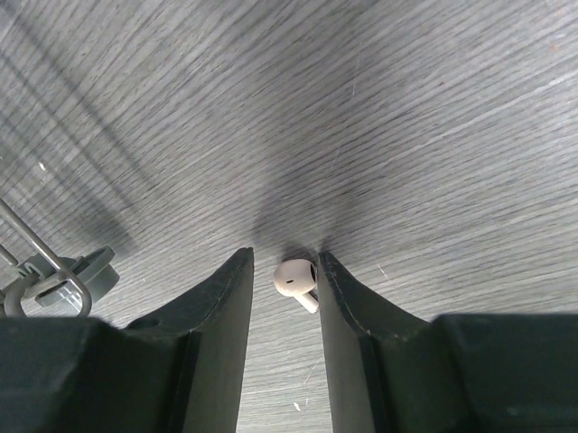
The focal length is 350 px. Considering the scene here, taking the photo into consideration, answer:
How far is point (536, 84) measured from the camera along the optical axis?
97mm

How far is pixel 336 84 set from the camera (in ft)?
0.363

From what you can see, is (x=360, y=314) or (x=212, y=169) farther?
(x=212, y=169)

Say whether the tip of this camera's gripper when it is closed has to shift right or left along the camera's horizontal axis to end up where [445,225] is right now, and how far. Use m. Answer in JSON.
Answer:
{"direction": "right", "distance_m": 0.059}

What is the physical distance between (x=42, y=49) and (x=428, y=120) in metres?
0.139

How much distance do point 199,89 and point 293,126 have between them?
0.035 metres

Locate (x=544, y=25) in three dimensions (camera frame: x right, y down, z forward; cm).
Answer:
(6.5, -4.9, 9.0)

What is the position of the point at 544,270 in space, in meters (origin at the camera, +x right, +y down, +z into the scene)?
(0.092, 0.020, 0.127)

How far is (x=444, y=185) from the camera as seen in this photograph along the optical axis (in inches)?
4.71

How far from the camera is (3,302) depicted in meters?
0.145

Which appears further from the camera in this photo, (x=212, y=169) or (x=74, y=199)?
(x=74, y=199)

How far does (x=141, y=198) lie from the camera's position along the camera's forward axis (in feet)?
0.515

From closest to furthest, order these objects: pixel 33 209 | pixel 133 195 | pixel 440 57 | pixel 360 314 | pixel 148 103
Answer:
pixel 360 314 → pixel 440 57 → pixel 148 103 → pixel 133 195 → pixel 33 209

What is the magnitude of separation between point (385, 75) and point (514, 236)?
0.239 ft

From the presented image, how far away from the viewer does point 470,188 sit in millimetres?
118

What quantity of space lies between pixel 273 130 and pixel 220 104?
0.020m

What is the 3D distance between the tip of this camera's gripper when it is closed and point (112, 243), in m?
0.092

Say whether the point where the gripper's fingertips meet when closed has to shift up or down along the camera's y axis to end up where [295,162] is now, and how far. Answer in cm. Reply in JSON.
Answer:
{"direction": "up", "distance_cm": 3.7}

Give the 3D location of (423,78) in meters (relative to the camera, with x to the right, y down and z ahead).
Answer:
(0.039, -0.041, 0.104)

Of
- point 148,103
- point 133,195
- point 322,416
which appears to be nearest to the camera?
point 148,103

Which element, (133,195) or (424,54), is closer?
(424,54)

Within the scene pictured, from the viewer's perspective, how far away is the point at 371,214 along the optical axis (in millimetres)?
133

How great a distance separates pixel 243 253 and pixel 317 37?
3.13 inches

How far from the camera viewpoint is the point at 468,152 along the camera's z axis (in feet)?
0.367

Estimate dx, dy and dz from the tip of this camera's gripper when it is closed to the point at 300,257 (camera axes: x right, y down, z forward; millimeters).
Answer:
(7, 0, 3)

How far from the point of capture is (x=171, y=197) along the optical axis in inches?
5.99

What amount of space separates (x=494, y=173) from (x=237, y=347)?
100 mm
